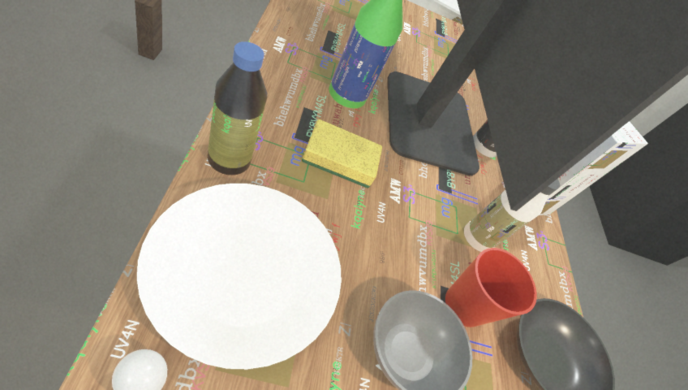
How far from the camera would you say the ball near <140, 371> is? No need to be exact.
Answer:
around 33 cm
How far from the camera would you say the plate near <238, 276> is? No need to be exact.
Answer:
around 44 cm
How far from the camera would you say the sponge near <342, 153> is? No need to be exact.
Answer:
around 57 cm
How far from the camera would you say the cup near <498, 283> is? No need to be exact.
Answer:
around 52 cm
